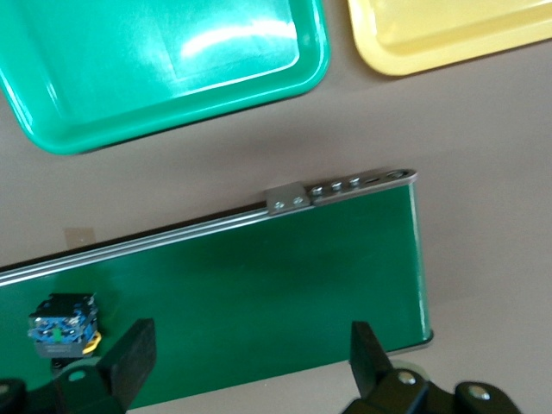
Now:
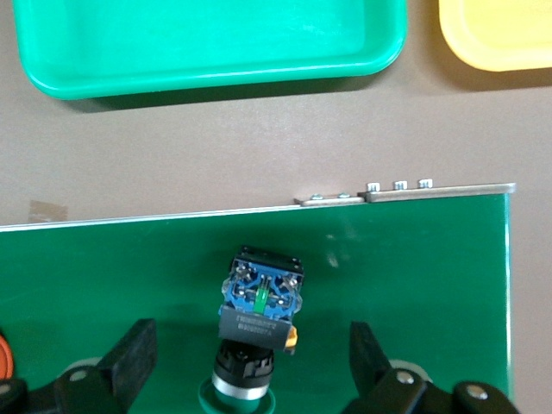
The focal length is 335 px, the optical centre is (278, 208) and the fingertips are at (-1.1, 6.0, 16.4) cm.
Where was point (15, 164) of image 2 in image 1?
[42, 203]
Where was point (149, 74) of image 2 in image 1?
[128, 120]
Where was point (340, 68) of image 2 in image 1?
[281, 91]
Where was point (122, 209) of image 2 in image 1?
[137, 222]
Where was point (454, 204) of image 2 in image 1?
[375, 199]
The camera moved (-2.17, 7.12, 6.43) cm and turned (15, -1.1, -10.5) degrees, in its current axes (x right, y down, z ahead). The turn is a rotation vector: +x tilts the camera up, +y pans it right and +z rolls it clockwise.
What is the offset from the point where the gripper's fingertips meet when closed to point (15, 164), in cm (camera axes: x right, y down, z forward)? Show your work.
In image 1: (42, 203)
Lens distortion: small
Corrected for the turn = (42, 203) rotated by (-15, 1.1, 10.5) degrees = (45, 248)
Disparity in y = 248 − 164 = 84 px
Pixels from centre = 248 − 208 = 40 px
Depth = (focal length × move down − pixels from centre × move ahead) ÷ disparity = (335 × 7.12 − 40 × 6.43) ÷ 84 = (2385.2 − 257.2) ÷ 84 = 2128 ÷ 84 = 25.3 cm
Right of the camera ≈ -20.1 cm
Down from the camera ≈ -3.4 cm
Offset = (right, down, depth) − fingertips = (-20.1, -3.4, 25.3) − (-1.1, 6.0, 16.4) = (-19.0, -9.4, 8.9) cm
Between the fingers? no
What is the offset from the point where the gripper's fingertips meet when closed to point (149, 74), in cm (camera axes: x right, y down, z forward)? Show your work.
In image 1: (128, 120)
Lens distortion: small
Corrected for the turn = (128, 120) rotated by (-15, 1.1, 10.5) degrees = (152, 186)
Disparity in y = 186 − 74 = 112 px
Pixels from centre = 186 − 208 = -22 px
Depth = (focal length × move down − pixels from centre × move ahead) ÷ disparity = (335 × 7.12 − (-22) × 6.43) ÷ 112 = (2385.2 − (-141.46)) ÷ 112 = 2526.66 ÷ 112 = 22.6 cm
Right of the camera = (x − centre x) × depth ÷ focal length = (149 − 278) × 22.6 ÷ 335 = -8.7 cm
Down from the camera = (y − centre y) × depth ÷ focal length = (74 − 208) × 22.6 ÷ 335 = -9.0 cm
Offset = (right, down, depth) − fingertips = (-8.7, -9.0, 22.6) − (-1.1, 6.0, 16.4) = (-7.6, -15.0, 6.2) cm
Between the fingers? no
